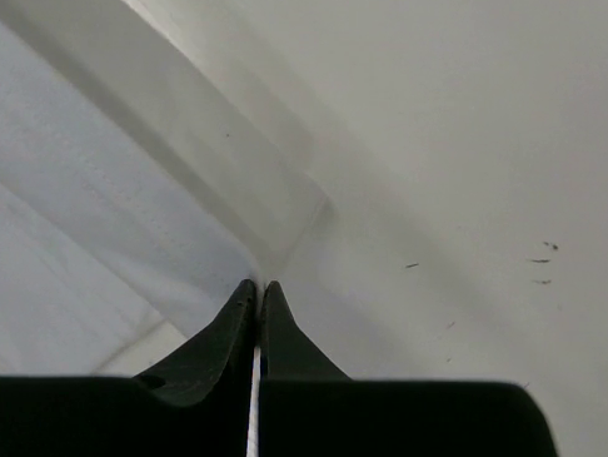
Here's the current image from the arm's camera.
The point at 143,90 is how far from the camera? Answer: 9.5 inches
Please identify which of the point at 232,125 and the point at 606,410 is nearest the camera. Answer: the point at 232,125
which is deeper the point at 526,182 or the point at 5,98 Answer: the point at 526,182
